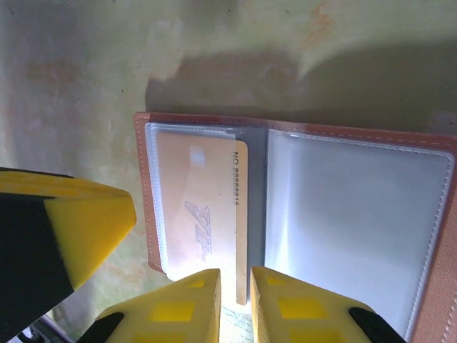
**i need the depth for the card holder seen at (351, 214)
(Unit: centimeters) A rough figure will do.**
10 cm

**Please state the horizontal and vertical adjustment that aligns the gripper's axis with the card holder seen at (351, 214). (Unit: centimeters) A rough figure will do.**
right 4 cm, then up 2 cm

